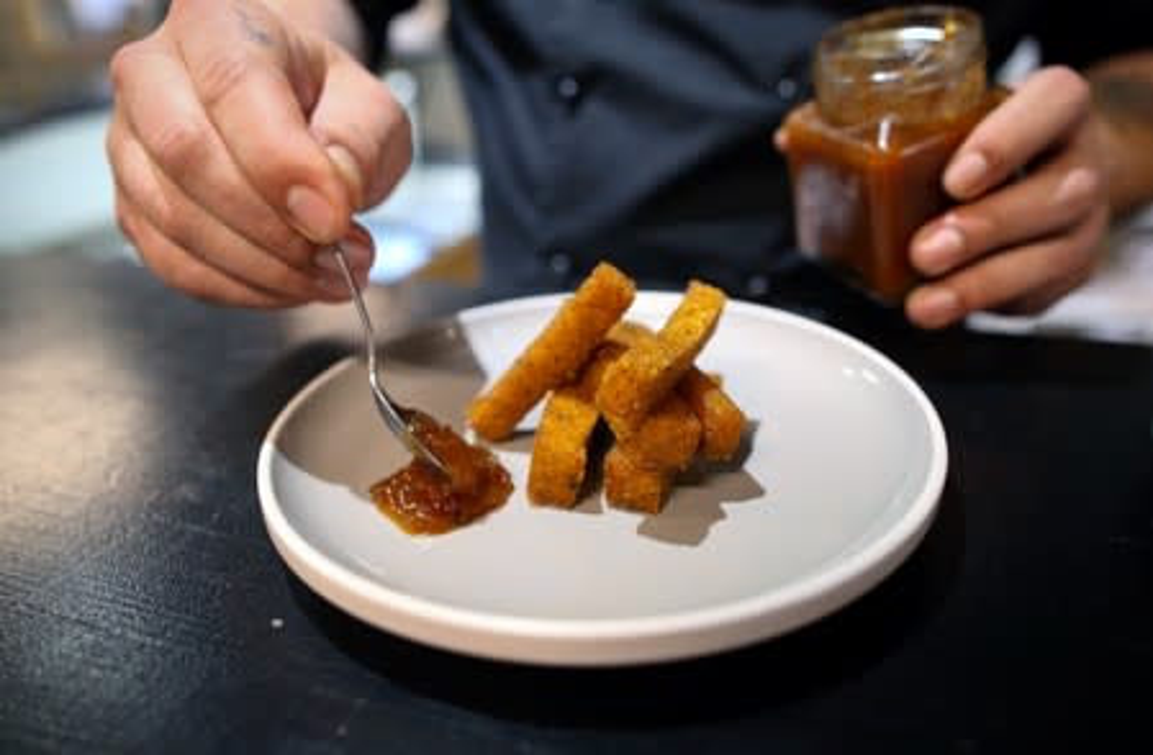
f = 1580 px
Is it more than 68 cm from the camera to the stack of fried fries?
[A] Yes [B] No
B

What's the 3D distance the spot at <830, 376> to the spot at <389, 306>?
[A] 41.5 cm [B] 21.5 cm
B

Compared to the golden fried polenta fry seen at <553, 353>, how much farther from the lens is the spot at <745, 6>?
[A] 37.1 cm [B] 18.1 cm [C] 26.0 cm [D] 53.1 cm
B

